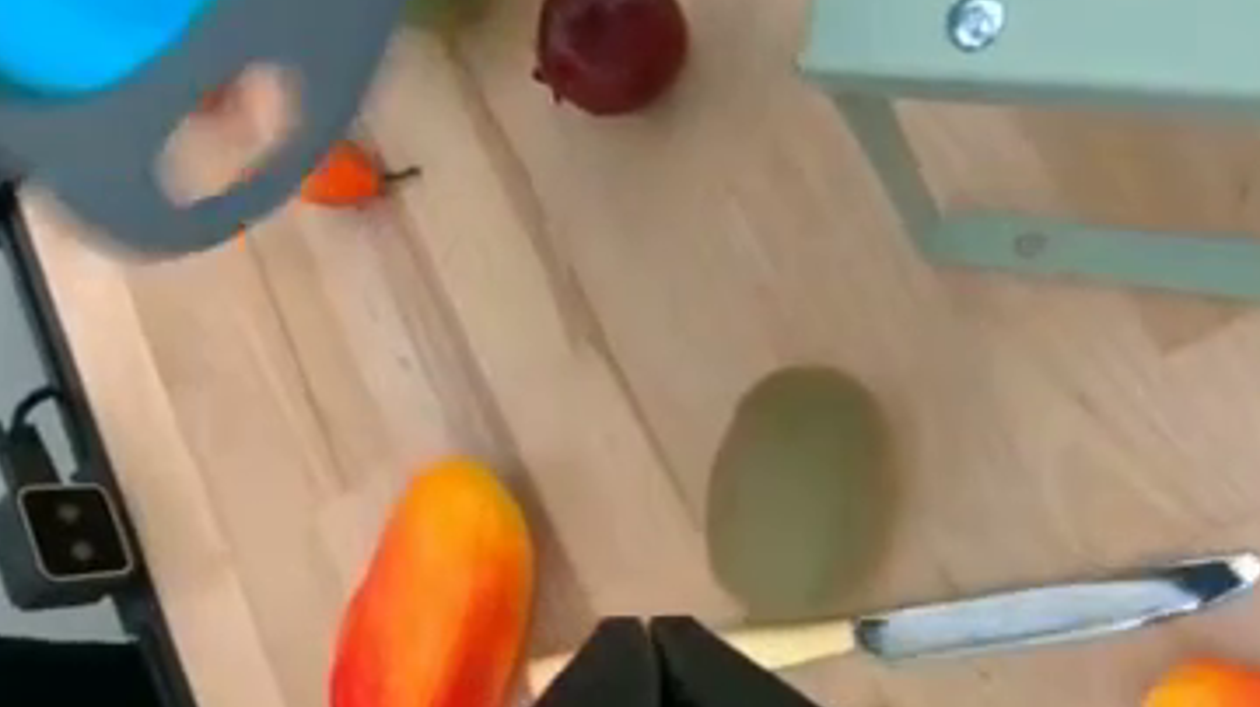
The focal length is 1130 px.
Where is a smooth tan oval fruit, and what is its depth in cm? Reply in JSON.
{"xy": [799, 509], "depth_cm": 31.0}
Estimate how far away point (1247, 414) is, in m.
0.30
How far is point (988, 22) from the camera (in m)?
0.19
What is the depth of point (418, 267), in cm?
42.3
